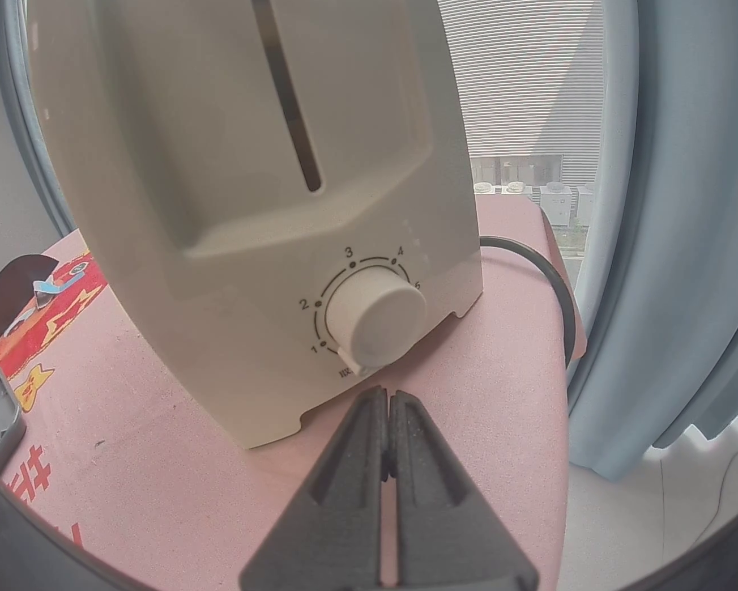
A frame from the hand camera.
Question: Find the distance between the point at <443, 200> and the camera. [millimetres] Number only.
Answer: 97

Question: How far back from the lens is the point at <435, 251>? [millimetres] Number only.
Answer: 104

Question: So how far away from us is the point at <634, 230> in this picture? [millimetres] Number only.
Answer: 280

